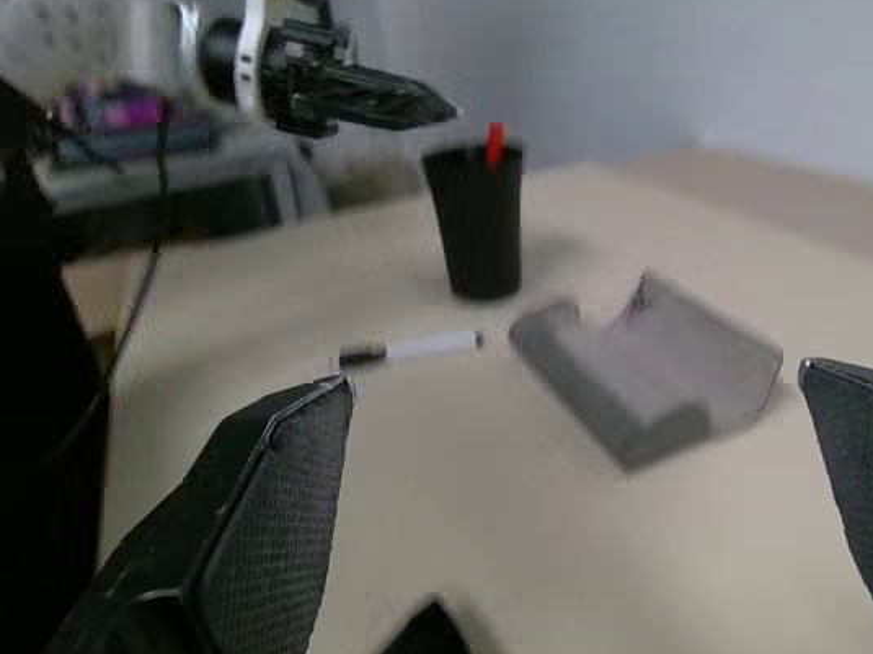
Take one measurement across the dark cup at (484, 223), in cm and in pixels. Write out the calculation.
Physical size ≈ 6.4 cm
Endpoints: (439, 223), (519, 223)
Apparent size = 519 - 439 = 80 px
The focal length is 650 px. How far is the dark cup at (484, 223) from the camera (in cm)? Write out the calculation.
Depth = focal length * physical size / apparent size = 650 * 6.4 / 80 = 52.0 cm
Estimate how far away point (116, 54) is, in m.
0.390
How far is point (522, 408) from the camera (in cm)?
40.2
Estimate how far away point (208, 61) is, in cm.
40.1
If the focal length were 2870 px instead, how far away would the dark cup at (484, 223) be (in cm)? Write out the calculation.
Depth = focal length * physical size / apparent size = 2870 * 6.4 / 80 = 229.6 cm
